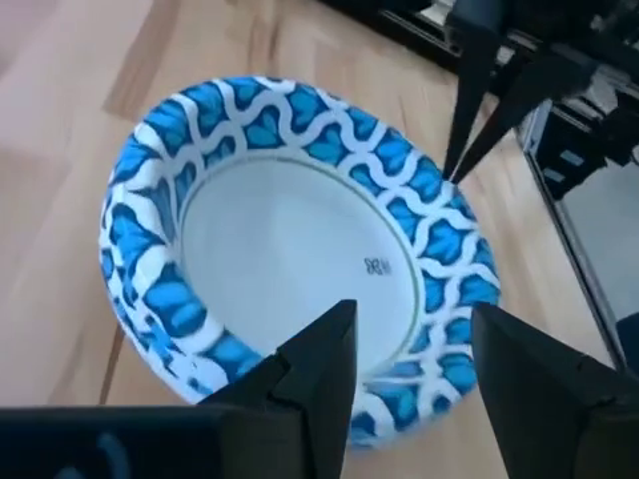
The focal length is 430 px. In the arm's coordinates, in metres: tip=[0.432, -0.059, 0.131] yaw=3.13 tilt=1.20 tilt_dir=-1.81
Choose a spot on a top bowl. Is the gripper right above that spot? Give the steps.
Top bowl: pixel (280, 253)
Going straight down, the gripper lands at: (260, 460)
Error right in the picture ≈ -0.019 m (measured in the arm's xy plane; from this camera angle, the point appears right of the landing spot)
Error up in the picture ≈ 0.085 m
Picture right, in the arm's axes = (cos(yaw), sin(yaw)) = (cos(3.13), sin(3.13)) = (-1.000, 0.012)
Picture up, in the arm's axes = (-sin(yaw), cos(yaw)) = (-0.012, -1.000)
Move = error right × picture right + error up × picture up = -0.019 × (-1.000, 0.012) + 0.085 × (-0.012, -1.000) = (0.018, -0.085) m
Goal = tip + move = (0.432, -0.059) + (0.018, -0.085) = (0.450, -0.144) m
Length of the move = √(0.018² + (-0.085)²) = 0.087 m
Lined up (within 0.02 m)? 0.087 ≥ 0.02, so no
